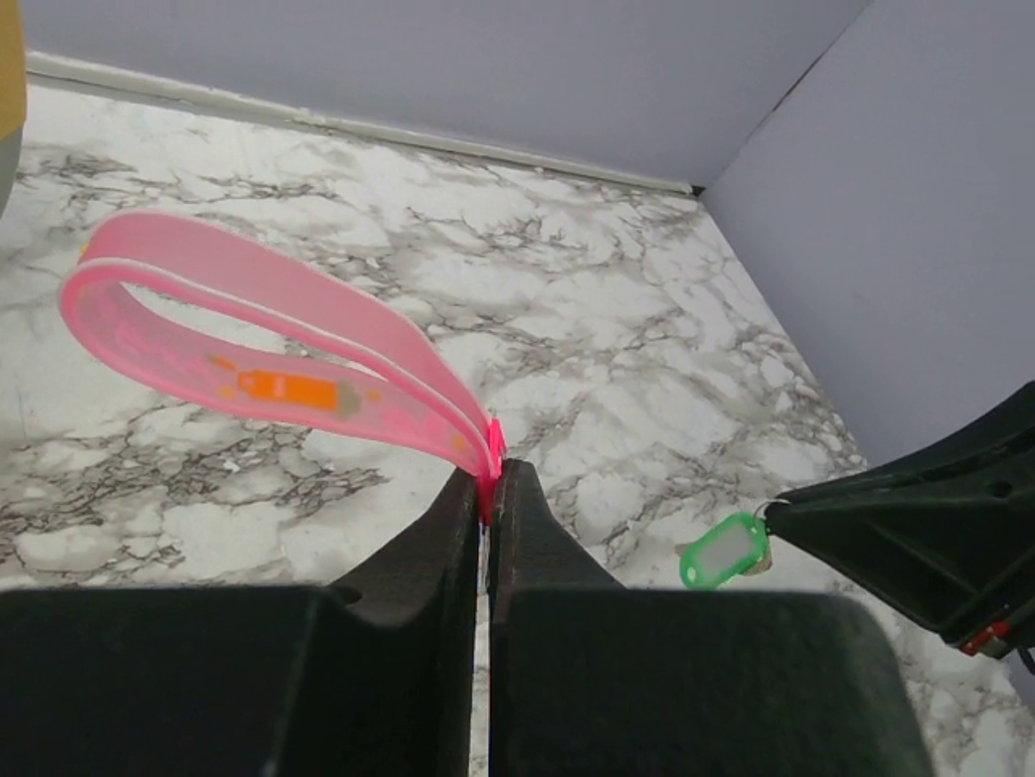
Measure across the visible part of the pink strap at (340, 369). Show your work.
Physical size ≈ 8.3 cm
Endpoints: (78, 265), (500, 433)
Size in the image = √((500 − 78)² + (433 − 265)²) = 454 px
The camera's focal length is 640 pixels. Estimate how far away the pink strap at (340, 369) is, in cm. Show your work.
Distance = focal length × physical size ÷ size in the image = 640 × 8.3 ÷ 454 = 11.7 cm
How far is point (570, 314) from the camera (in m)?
0.581
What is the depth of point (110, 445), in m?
0.330
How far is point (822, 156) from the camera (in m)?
0.767
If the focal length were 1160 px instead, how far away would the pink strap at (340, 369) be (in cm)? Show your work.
Distance = focal length × physical size ÷ size in the image = 1160 × 8.3 ÷ 454 = 21.2 cm
